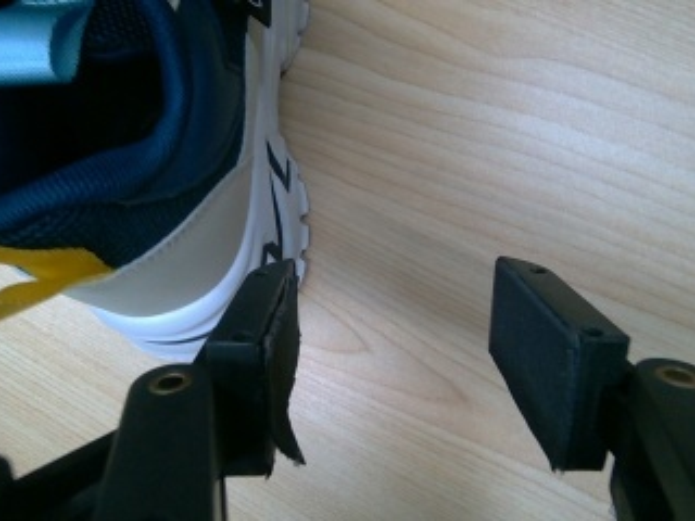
What's the distance to the spot at (409, 118) from the camera position? The estimated depth of the spot at (409, 118) from the camera is 18.1 cm.
which one closer to camera, the spot at (207, 380) or the spot at (496, 487)? Measured from the camera, the closer of the spot at (207, 380) and the spot at (496, 487) is the spot at (207, 380).
Compute the norm of the vector from the spot at (207, 380) to the spot at (29, 428). The distance of the spot at (207, 380) from the spot at (29, 428) is about 18.0 cm.
Which is farther from the spot the photo was taken from, the spot at (661, 155) or the spot at (29, 428)? Ranking the spot at (661, 155) and the spot at (29, 428) by depth, the farther comes out as the spot at (29, 428).
